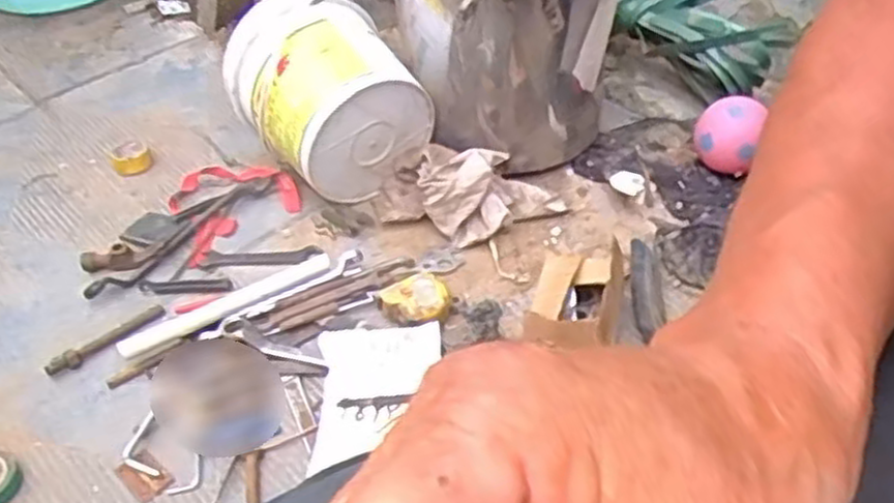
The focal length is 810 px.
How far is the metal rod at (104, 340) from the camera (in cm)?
85.4
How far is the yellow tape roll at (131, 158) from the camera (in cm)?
108.3
